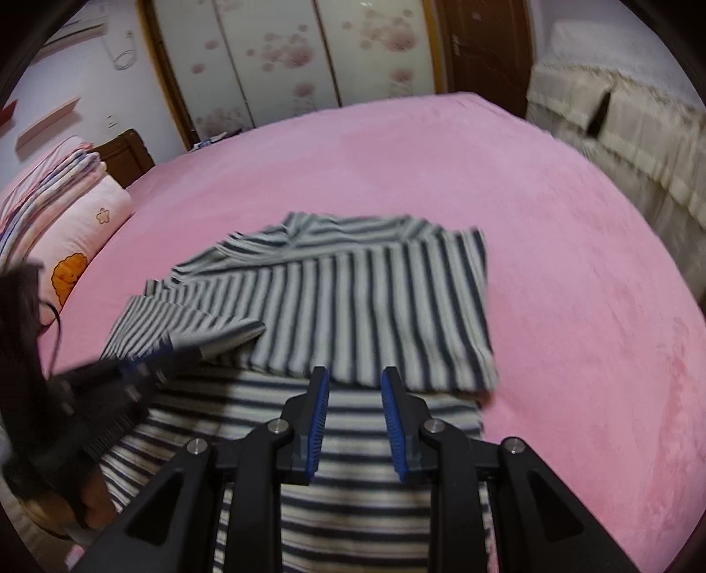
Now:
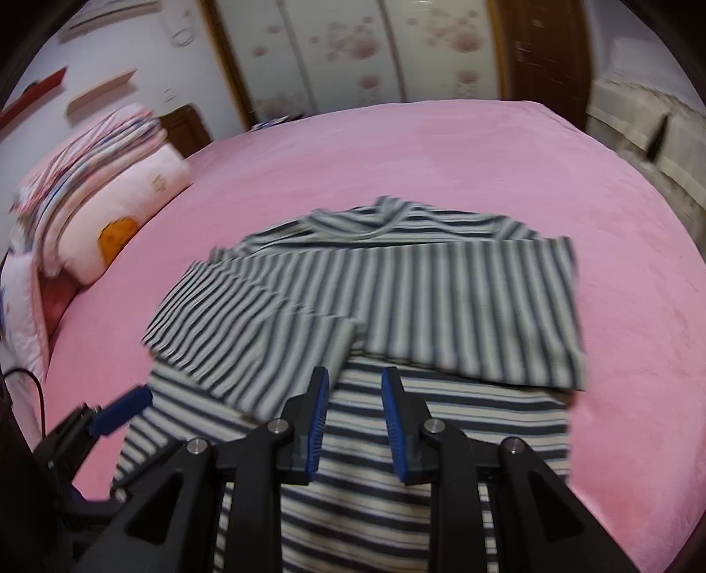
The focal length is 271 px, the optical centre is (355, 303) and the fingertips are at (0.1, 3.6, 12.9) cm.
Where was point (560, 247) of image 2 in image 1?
[469, 242]
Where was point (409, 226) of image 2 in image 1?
[313, 240]
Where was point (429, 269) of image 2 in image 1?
[329, 281]
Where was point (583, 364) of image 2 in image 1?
[487, 362]
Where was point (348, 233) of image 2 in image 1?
[257, 255]
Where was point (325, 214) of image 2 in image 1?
[237, 239]
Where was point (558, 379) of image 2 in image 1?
[461, 380]
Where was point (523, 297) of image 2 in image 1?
[425, 298]
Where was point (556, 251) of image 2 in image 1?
[464, 246]
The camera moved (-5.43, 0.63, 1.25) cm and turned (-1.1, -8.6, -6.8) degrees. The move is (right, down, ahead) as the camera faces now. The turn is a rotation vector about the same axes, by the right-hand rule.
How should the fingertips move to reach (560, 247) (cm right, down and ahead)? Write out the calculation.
Match in image 1: (469, 242)
Lens distortion: too large to triangulate
Depth by eye ~ 21.8 cm
Right of the camera ~ 21.3 cm
Down from the camera ~ -5.8 cm
Offset = (right, down, depth) - fingertips = (21.3, -5.8, 21.8) - (0.1, 3.6, 12.9) = (21.2, -9.4, 8.9) cm
Would closing now pinch that exact spot? no
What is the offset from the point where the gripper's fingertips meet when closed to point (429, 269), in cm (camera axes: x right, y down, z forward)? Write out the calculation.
Match in image 1: (329, 281)
Lens distortion: small
Corrected for the turn = (329, 281) rotated by (1.1, 8.6, 6.8) degrees = (373, 275)
Disparity in x = 373 - 429 = -56 px
Pixels from centre = 373 - 355 = 18 px
Depth = (focal length * move right - pixels from centre * move ahead) / disparity = (271 * (-5.43) - 18 * 1.25) / (-56) = (-1471.53 - 22.5) / (-56) = -1494.03 / (-56) = 26.7 cm
Right of the camera ~ 7.5 cm
Down from the camera ~ -3.5 cm
Offset = (right, down, depth) - fingertips = (7.5, -3.5, 26.7) - (0.1, 3.6, 12.9) = (7.4, -7.1, 13.8) cm
Would closing now pinch that exact spot? no
